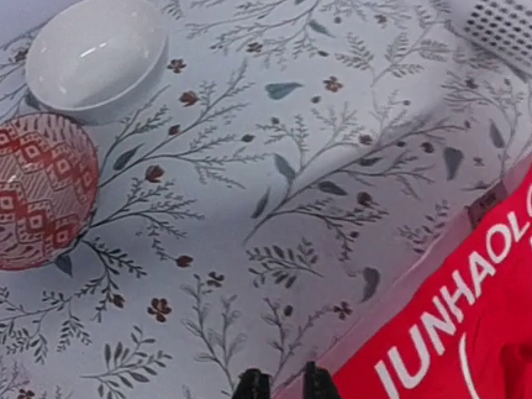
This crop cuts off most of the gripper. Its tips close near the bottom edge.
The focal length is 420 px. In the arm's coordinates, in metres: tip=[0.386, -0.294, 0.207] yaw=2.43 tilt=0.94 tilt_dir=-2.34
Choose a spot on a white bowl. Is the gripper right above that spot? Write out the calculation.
White bowl: at (95, 61)
Spot straight below the gripper: (264, 380)
Gap right in the image ≈ -0.155 m
Gap up in the image ≈ 0.243 m
Image right, in the arm's axes = (cos(yaw), sin(yaw)) = (cos(2.43), sin(2.43)) = (-0.757, 0.653)
Image up, in the arm's axes = (-sin(yaw), cos(yaw)) = (-0.653, -0.757)
Move = gap right × image right + gap up × image up = -0.155 × (-0.757, 0.653) + 0.243 × (-0.653, -0.757) = (-0.041, -0.285) m
Goal = tip + move = (0.386, -0.294) + (-0.041, -0.285) = (0.345, -0.579) m
Distance to move = √((-0.041)² + (-0.285)²) = 0.288 m
Lined up (within 0.02 m)? 0.288 ≥ 0.02, so no
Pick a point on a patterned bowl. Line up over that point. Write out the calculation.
Patterned bowl: at (30, 183)
Spot straight below the gripper: (264, 380)
Gap right in the image ≈ -0.192 m
Gap up in the image ≈ 0.131 m
Image right, in the arm's axes = (cos(yaw), sin(yaw)) = (cos(2.43), sin(2.43)) = (-0.757, 0.653)
Image up, in the arm's axes = (-sin(yaw), cos(yaw)) = (-0.653, -0.757)
Move = gap right × image right + gap up × image up = -0.192 × (-0.757, 0.653) + 0.131 × (-0.653, -0.757) = (0.060, -0.225) m
Goal = tip + move = (0.386, -0.294) + (0.060, -0.225) = (0.446, -0.519) m
Distance to move = √(0.060² + (-0.225)²) = 0.233 m
Lined up before moving (within 0.02 m)? 0.233 ≥ 0.02, so no
